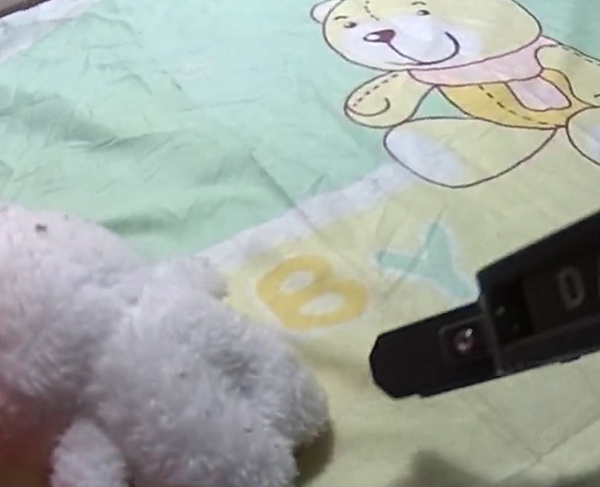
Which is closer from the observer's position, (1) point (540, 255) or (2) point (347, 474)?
(1) point (540, 255)

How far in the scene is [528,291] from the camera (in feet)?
0.276

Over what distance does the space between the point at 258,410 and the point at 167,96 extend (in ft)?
0.759

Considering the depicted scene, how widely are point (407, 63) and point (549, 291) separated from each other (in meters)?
0.302

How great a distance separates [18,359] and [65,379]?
0.050ft

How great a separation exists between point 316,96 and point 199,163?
79 mm

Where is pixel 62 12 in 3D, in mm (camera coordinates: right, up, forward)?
(-203, 196, 464)

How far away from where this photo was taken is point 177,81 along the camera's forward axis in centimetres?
36.6

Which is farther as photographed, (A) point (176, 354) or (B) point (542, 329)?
(A) point (176, 354)

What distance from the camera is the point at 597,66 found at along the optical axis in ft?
1.148

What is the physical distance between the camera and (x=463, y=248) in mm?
251

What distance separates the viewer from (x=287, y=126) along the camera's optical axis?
32.1cm

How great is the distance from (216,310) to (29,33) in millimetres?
385

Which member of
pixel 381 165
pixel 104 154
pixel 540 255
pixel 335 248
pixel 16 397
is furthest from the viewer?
pixel 104 154

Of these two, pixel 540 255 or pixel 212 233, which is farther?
pixel 212 233

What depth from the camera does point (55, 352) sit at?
0.538ft

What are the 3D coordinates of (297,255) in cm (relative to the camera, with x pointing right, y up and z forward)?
(-0.1, -0.5, 25.7)

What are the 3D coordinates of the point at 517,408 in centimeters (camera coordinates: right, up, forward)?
(7.4, -5.6, 19.7)

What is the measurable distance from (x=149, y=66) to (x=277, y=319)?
9.01 inches

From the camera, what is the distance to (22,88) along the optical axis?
15.35 inches

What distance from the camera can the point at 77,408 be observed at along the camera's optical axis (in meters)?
0.161

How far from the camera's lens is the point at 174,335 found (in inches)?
7.09

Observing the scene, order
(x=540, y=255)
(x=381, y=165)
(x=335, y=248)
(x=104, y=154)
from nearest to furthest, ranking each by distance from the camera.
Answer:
(x=540, y=255)
(x=335, y=248)
(x=381, y=165)
(x=104, y=154)
